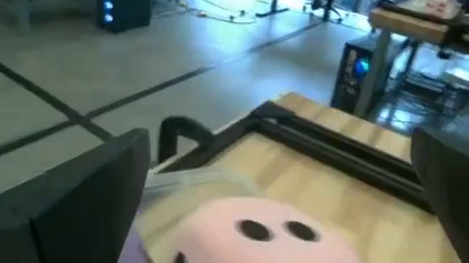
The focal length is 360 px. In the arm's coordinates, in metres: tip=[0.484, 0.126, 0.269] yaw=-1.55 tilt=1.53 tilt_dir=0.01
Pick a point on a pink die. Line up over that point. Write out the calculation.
Pink die: at (251, 235)
Going straight down, the gripper lands: below the picture
Offset right in the picture ~ -0.001 m
Offset up in the picture ~ 0.028 m
Picture right, in the arm's axes = (cos(yaw), sin(yaw)) = (cos(-1.55), sin(-1.55)) = (0.021, -1.000)
Picture up, in the arm's axes = (-sin(yaw), cos(yaw)) = (1.000, 0.021)
Move = offset right * picture right + offset up * picture up = -0.001 * (0.021, -1.000) + 0.028 * (1.000, 0.021) = (0.028, 0.002) m
Goal = tip + move = (0.484, 0.126) + (0.028, 0.002) = (0.512, 0.128) m
Length of the move = sqrt(0.028**2 + 0.002**2) = 0.028 m
Lined up before the move (within 0.02 m)? 0.028 >= 0.02, so no
